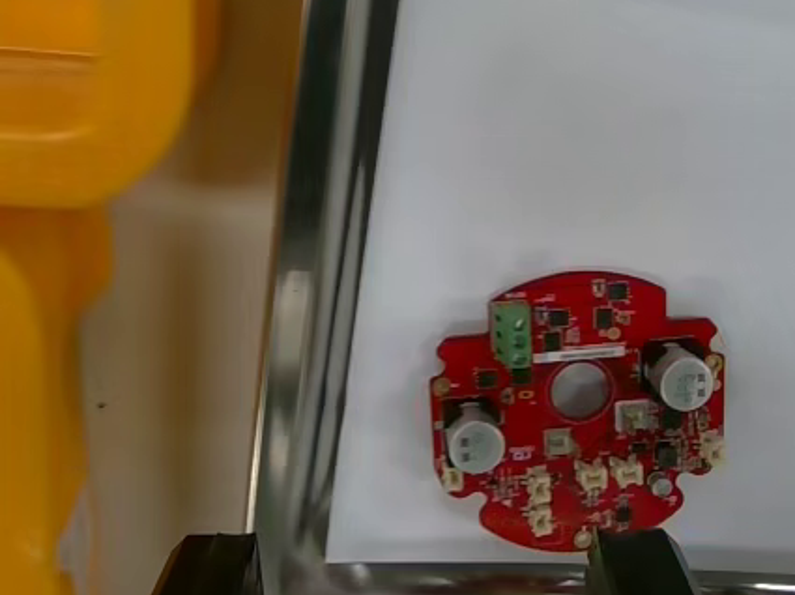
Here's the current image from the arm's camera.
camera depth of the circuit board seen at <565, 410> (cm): 22.6
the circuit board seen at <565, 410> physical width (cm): 9.2
